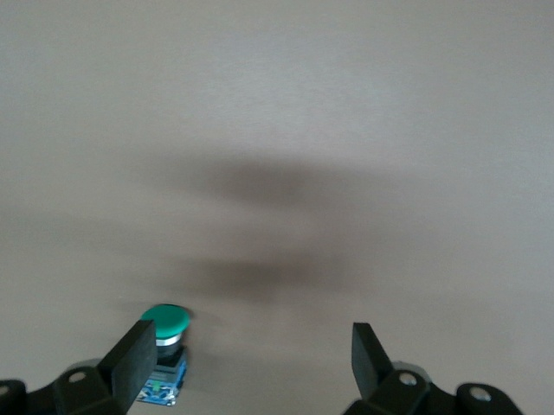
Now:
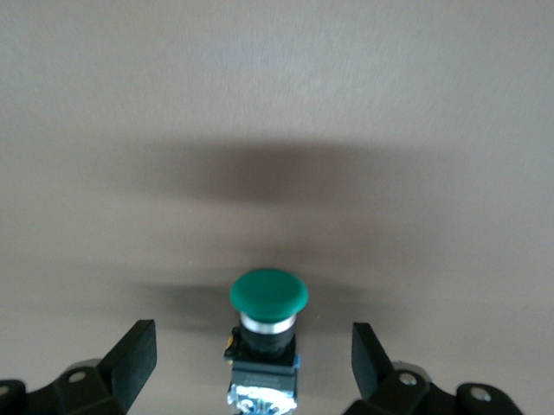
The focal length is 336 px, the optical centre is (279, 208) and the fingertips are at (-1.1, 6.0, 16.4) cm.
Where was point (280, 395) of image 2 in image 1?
[167, 385]
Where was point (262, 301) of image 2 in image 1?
[161, 325]
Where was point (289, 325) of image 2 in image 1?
[176, 340]
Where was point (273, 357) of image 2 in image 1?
[165, 361]
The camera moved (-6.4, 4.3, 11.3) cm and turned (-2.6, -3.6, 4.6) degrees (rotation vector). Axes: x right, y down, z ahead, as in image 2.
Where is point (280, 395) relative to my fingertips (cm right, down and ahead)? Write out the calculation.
Same point in image 1: (167, 385)
Lens distortion: small
With the camera's turn undone = (167, 385) rotated by (2.6, 3.6, -4.6) degrees = (205, 370)
Disparity in x = 205 - 280 = -75 px
Pixels from centre = 205 - 279 = -74 px
Depth = (focal length × move right - pixels from centre × move ahead) / disparity = (336 × (-6.4) - (-74) × 11.3) / (-75) = (-2150.4 - (-836.2)) / (-75) = -1314.2 / (-75) = 17.5 cm
Right of the camera = (x - centre x) × depth / focal length = (280 - 279) × 17.5 / 336 = 0.1 cm
Down from the camera = (y - centre y) × depth / focal length = (395 - 208) × 17.5 / 336 = 9.7 cm
From the fingertips = (right, down, depth) - fingertips = (0.1, 9.7, 17.5) - (-1.1, 6.0, 16.4) = (1.2, 3.7, 1.1) cm
Between the fingers? no
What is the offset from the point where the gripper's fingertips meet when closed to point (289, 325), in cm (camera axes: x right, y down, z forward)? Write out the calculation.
Same point in image 1: (176, 340)
Lens distortion: small
With the camera's turn undone = (176, 340) rotated by (2.6, 3.6, -4.6) degrees = (210, 327)
Disparity in x = 210 - 289 = -79 px
Pixels from centre = 210 - 279 = -69 px
Depth = (focal length × move right - pixels from centre × move ahead) / disparity = (336 × (-6.4) - (-69) × 11.3) / (-79) = (-2150.4 - (-779.7)) / (-79) = -1370.7 / (-79) = 17.4 cm
Right of the camera = (x - centre x) × depth / focal length = (289 - 279) × 17.4 / 336 = 0.5 cm
Down from the camera = (y - centre y) × depth / focal length = (325 - 208) × 17.4 / 336 = 6.1 cm
From the fingertips = (right, down, depth) - fingertips = (0.5, 6.1, 17.4) - (-1.1, 6.0, 16.4) = (1.6, 0.1, 1.0) cm
Between the fingers? maybe
